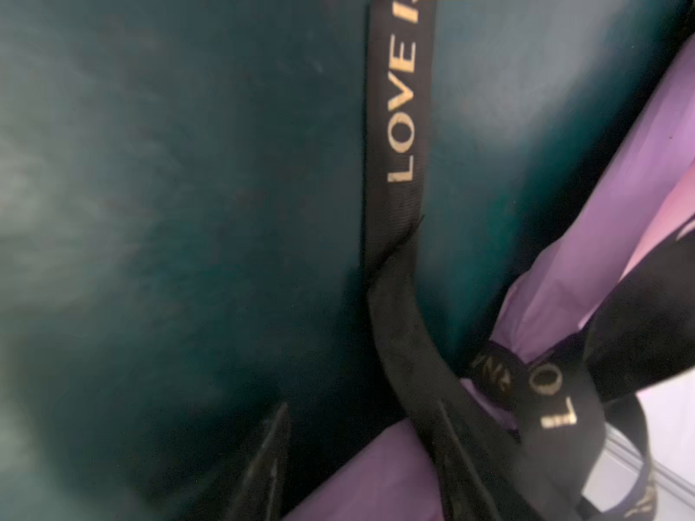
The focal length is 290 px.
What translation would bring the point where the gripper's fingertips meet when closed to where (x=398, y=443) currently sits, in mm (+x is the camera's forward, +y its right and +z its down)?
(9, 16, 13)

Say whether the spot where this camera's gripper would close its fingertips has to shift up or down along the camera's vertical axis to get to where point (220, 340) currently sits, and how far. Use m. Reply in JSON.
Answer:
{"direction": "up", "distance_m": 0.028}

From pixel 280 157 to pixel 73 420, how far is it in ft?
0.24

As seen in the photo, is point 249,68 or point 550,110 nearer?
point 249,68

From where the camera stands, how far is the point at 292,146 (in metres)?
0.08

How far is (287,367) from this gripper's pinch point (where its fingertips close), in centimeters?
2.6

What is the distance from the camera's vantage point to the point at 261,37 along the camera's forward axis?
0.212 feet

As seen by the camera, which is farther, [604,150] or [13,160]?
[604,150]

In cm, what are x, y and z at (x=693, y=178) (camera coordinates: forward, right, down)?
(12.9, 16.1, -3.6)

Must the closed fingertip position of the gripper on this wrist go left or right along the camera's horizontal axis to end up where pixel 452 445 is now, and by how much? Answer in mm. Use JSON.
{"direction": "right", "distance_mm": 25}

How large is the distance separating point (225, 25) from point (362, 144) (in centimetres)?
4.2

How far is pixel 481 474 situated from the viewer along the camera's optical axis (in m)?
0.06

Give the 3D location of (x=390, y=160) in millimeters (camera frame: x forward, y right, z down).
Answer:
(93, 14, -30)

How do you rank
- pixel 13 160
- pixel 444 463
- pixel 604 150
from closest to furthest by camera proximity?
pixel 13 160, pixel 444 463, pixel 604 150

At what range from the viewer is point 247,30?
0.06m

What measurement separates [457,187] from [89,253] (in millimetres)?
114

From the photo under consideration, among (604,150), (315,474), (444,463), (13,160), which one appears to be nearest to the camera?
(13,160)

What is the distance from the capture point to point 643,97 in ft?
0.62

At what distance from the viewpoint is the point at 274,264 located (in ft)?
0.27

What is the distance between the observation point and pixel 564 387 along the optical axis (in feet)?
0.32

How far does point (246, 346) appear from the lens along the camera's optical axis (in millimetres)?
86

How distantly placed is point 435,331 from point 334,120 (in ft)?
0.32

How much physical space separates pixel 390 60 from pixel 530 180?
0.10 meters

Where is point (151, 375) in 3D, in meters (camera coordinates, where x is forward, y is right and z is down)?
(0.074, -0.048, 0.026)

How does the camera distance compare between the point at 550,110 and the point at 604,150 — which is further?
the point at 604,150

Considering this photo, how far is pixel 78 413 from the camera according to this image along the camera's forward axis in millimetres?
69

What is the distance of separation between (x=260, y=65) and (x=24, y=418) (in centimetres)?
8.6
